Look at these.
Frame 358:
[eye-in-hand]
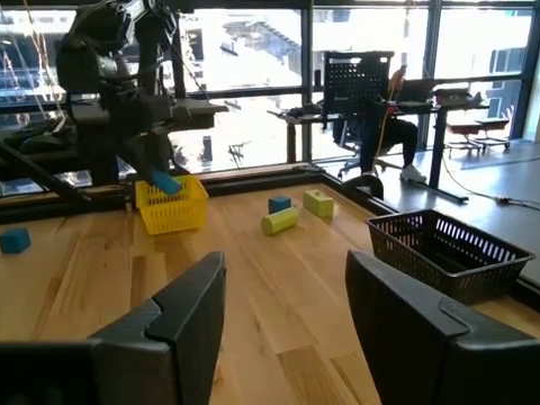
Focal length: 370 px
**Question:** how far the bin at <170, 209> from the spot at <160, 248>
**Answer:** A string stretched from the bin at <170, 209> to the spot at <160, 248> would measure 0.07m.

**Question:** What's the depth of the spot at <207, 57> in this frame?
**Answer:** In camera coordinates, the spot at <207, 57> has a depth of 3.33m.

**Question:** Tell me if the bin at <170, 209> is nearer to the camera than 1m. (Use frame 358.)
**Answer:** Yes.

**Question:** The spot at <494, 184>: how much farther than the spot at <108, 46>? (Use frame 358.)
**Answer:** Relative to the spot at <108, 46>, the spot at <494, 184> is further back by 3.00m.

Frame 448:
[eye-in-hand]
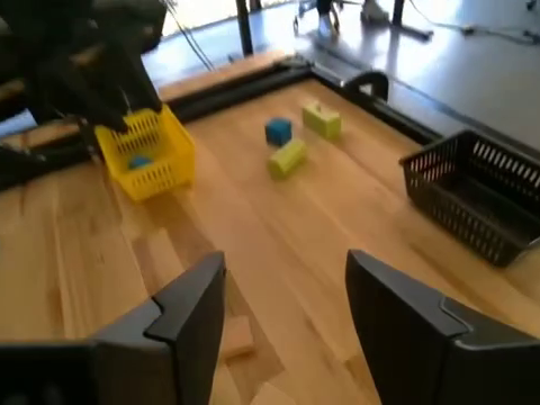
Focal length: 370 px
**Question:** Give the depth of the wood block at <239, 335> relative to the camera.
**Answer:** The camera sees the wood block at <239, 335> at a depth of 0.33m.

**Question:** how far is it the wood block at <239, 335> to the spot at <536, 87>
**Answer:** The direct distance between the wood block at <239, 335> and the spot at <536, 87> works out to 2.68m.

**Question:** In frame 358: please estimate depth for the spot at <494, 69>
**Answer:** The depth at the spot at <494, 69> is 4.31m.

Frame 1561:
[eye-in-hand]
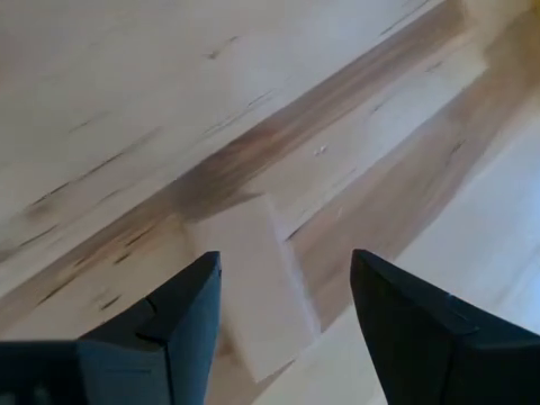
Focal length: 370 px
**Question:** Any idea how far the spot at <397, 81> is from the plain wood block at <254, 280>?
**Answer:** Taking depth into account, the spot at <397, 81> and the plain wood block at <254, 280> are 0.12m apart.

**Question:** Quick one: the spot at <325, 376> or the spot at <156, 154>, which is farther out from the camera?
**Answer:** Given the spot at <156, 154> and the spot at <325, 376>, the farther one from the lens is the spot at <325, 376>.

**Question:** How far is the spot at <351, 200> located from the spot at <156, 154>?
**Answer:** A straight line from the spot at <351, 200> to the spot at <156, 154> would be 0.09m long.

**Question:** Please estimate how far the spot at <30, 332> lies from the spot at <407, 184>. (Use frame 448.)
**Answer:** As the crow flies, the spot at <30, 332> to the spot at <407, 184> is 0.44m.

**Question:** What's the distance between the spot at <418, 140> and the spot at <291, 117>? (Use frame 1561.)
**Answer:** Between the spot at <418, 140> and the spot at <291, 117>, the distance is 0.07m.

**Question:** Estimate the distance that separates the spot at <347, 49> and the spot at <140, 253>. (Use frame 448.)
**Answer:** The real-world distance between the spot at <347, 49> and the spot at <140, 253> is approximately 2.96m.

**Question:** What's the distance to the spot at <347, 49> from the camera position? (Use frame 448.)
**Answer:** The depth of the spot at <347, 49> is 2.98m.

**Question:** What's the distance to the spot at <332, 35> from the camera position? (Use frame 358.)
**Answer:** Measured from the camera, the spot at <332, 35> is 3.65m away.

